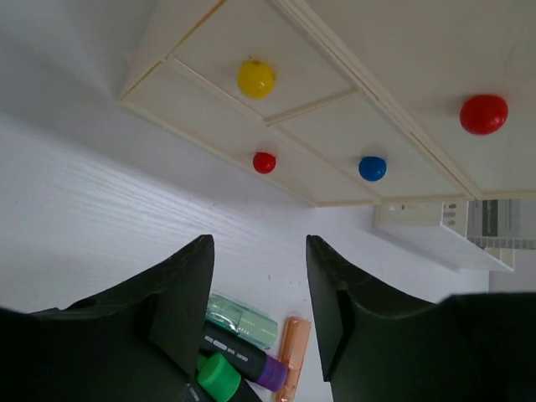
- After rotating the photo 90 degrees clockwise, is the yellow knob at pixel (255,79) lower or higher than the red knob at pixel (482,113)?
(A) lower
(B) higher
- (B)
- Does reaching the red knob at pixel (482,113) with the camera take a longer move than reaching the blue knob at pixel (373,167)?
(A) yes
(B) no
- (B)
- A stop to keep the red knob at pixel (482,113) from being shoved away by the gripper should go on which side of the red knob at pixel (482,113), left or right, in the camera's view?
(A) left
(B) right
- (B)
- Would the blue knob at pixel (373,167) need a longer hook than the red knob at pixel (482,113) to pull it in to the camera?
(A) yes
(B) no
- (A)
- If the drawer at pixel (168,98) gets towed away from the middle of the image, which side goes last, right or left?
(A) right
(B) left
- (A)
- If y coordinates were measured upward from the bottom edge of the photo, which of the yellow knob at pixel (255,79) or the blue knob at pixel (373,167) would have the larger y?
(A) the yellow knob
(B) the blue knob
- (A)
